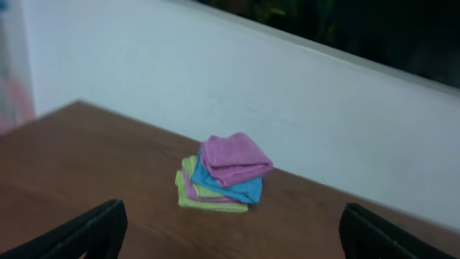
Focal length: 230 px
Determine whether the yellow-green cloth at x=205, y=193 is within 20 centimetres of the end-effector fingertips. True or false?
false
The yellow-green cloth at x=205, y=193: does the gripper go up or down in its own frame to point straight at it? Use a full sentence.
In the gripper frame, the vertical direction toward the yellow-green cloth at x=205, y=193 is down.
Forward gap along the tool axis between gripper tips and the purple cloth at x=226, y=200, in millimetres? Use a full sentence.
Projected onto the approach axis, the distance from the fingertips to the purple cloth at x=226, y=200 comes to 328 millimetres.
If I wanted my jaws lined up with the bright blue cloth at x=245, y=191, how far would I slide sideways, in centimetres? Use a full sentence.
The off-center distance of the bright blue cloth at x=245, y=191 from the gripper centerline is 2.8 centimetres to the right.
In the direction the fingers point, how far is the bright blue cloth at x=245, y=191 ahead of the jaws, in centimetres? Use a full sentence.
Along the gripper's pointing direction, the bright blue cloth at x=245, y=191 lies ahead of the fingertips by 31.8 centimetres.
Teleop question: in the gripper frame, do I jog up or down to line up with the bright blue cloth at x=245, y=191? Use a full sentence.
In the gripper's frame, pointing straight at the bright blue cloth at x=245, y=191 requires the gripper to move down.
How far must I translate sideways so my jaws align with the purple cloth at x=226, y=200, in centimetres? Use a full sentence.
To line the gripper up with the purple cloth at x=226, y=200, it needs to move 1.3 centimetres to the left.
